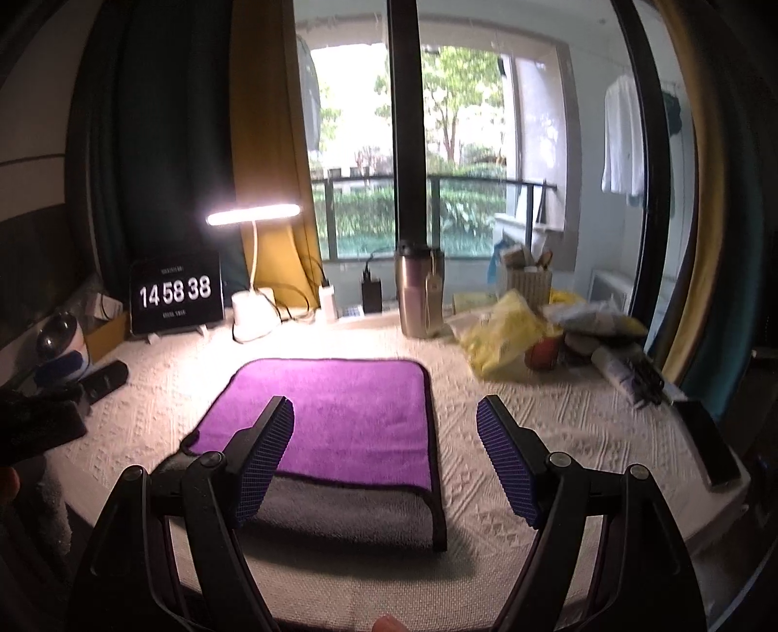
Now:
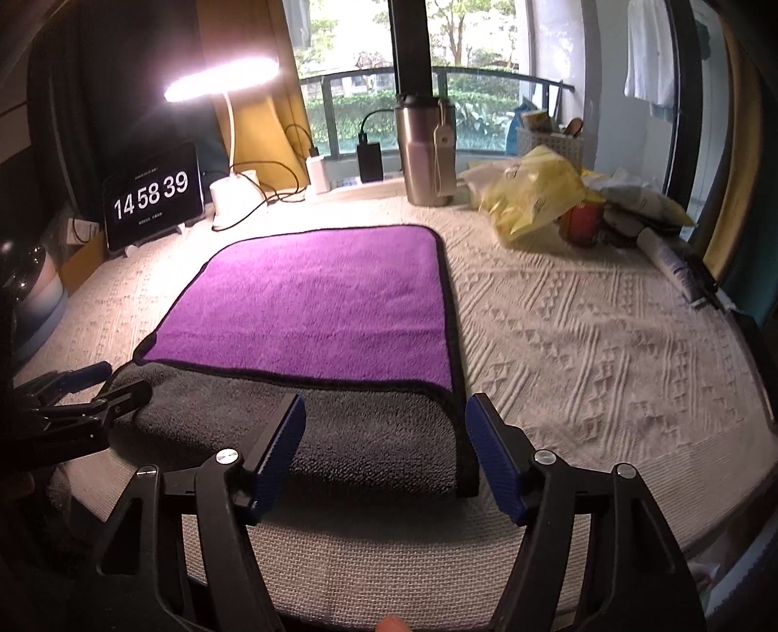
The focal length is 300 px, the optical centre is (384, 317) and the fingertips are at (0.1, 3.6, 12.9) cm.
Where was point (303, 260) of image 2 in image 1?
[319, 386]
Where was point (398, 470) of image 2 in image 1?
[397, 535]
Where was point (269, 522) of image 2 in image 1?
[310, 570]
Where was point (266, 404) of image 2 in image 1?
[305, 496]
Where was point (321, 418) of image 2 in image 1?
[346, 506]
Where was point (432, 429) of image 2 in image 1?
[418, 512]
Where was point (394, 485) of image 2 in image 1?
[395, 544]
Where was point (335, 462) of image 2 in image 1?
[358, 531]
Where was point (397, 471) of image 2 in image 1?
[397, 536]
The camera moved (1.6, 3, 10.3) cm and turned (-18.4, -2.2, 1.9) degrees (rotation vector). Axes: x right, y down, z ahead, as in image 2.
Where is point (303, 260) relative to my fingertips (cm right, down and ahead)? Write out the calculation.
In image 1: (319, 386)
Lens distortion: too large to triangulate
Depth ≈ 32.2 cm
Right of the camera ≈ -9.1 cm
Down from the camera ≈ -6.3 cm
Offset = (right, down, depth) − fingertips = (-9.1, -6.3, 32.2) − (0.1, 3.6, 12.9) = (-9.2, -9.9, 19.3) cm
Between the fingers? no
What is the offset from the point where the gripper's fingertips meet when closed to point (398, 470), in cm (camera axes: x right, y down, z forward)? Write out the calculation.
In image 1: (397, 535)
Lens distortion: too large to triangulate
Depth ≈ 13.0 cm
Right of the camera ≈ 0.7 cm
Down from the camera ≈ 7.3 cm
Offset = (right, down, depth) − fingertips = (0.7, 7.3, 13.0) − (0.1, 3.6, 12.9) = (0.6, 3.7, 0.1) cm
Between the fingers? no
